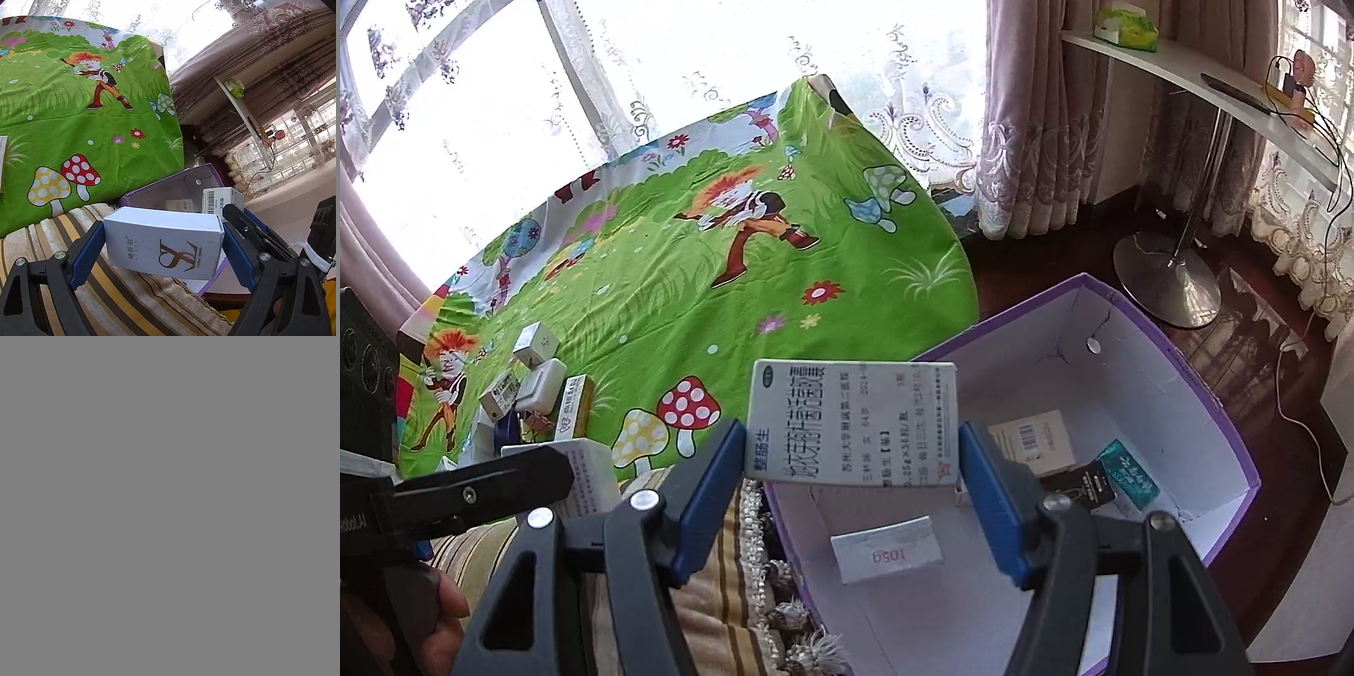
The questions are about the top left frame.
depth excess of the surface at (280, 77) over the surface at (111, 304):
92 cm
the white carton at (165, 243) camera depth:
9 cm
measured distance the white carton at (165, 243) to the surface at (48, 246):
11 cm
